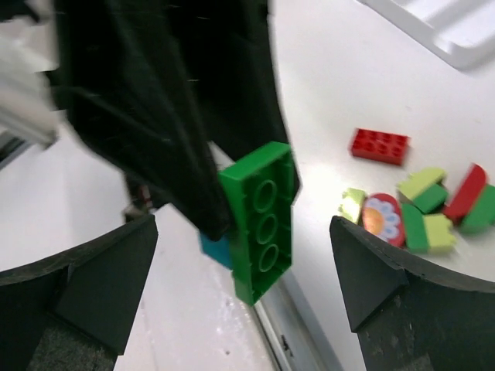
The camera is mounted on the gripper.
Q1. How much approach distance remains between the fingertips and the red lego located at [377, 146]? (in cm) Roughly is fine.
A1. 19 centimeters.

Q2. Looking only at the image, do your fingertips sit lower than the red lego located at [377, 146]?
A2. Yes.

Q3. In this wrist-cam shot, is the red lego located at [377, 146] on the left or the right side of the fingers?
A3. Right.

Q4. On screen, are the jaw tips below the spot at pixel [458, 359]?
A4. No.

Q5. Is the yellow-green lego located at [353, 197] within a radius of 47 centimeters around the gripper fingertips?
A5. Yes.

